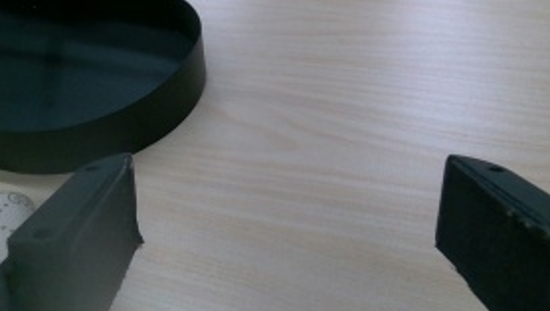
camera to the point at (6, 70) distance pls
(A) 27.2 centimeters
(B) 13.7 centimeters
A
So how far is the point at (56, 78) from the point at (424, 52)?
(A) 12.4 centimeters
(B) 6.5 centimeters
(C) 23.6 centimeters
C
Distance of the point at (424, 52) from the lens?
(A) 52.9 centimeters
(B) 28.2 centimeters
B
30 centimeters — is the point at (277, 258) closer than that to the camera?
(A) Yes
(B) No
A
What's the camera's distance to the point at (545, 72)?
(A) 5.6 centimeters
(B) 12.1 centimeters
(C) 26.5 centimeters
C
How far from the camera would you say the point at (56, 78) is?
(A) 26.4 centimeters
(B) 44.9 centimeters
A
